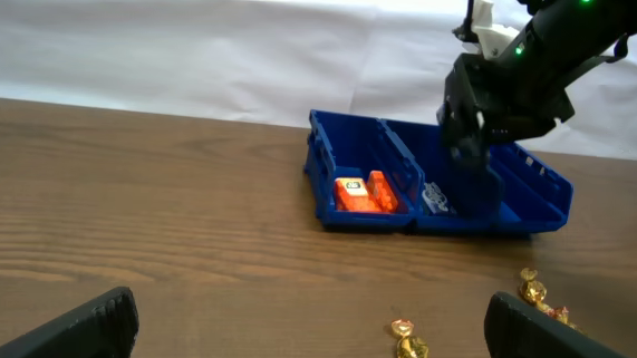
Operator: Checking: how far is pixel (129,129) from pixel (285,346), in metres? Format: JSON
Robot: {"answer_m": 0.394}
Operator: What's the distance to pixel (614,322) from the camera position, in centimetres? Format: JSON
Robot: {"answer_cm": 36.7}
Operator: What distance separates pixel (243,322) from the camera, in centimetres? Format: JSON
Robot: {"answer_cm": 28.3}
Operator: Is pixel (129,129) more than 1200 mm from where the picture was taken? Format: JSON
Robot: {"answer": false}
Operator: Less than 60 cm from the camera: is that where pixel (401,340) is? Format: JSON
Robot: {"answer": true}
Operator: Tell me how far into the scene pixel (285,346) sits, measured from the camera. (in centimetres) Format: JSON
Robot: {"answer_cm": 27.3}
